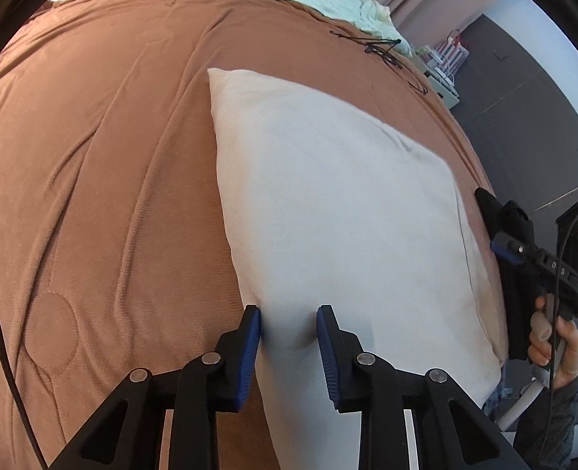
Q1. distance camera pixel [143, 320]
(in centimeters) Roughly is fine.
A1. It's 11 cm away.

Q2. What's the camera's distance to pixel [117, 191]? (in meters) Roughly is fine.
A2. It's 0.13 m away.

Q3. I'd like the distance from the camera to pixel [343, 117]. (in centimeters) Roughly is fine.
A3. Around 23 cm.

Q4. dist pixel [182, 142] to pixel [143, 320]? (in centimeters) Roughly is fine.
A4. Estimated: 13 cm.

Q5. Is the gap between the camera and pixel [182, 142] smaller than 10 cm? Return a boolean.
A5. False

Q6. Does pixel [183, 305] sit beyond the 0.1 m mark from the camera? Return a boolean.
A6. True

